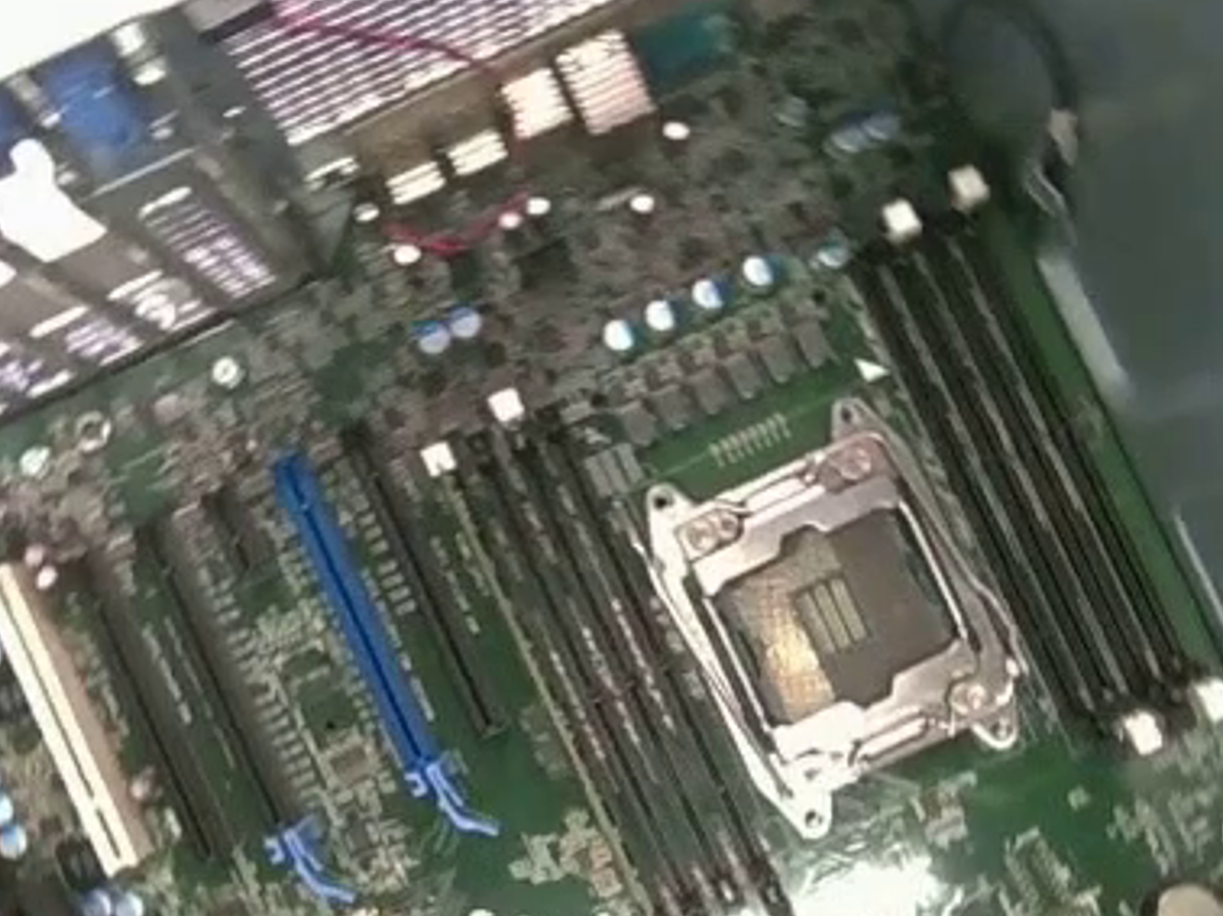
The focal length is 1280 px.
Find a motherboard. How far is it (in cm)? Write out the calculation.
Location: (648, 568)
Edge pixels: (46, 889), (1110, 433)
Size in the image = √((1110 - 46)² + (889 - 433)²) = 1158 px
Physical size ≈ 31.2 cm
Depth = focal length × physical size / size in the image = 1280 × 31.2 / 1158 = 34.5 cm
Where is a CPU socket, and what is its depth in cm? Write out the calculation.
Location: (842, 632)
Edge pixels: (768, 473), (907, 751)
Size in the image = √((907 - 768)² + (751 - 473)²) = 311 px
Physical size ≈ 8.2 cm
Depth = focal length × physical size / size in the image = 1280 × 8.2 / 311 = 33.7 cm
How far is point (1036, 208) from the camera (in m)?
0.334
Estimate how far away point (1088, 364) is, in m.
0.344
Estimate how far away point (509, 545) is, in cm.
34.5
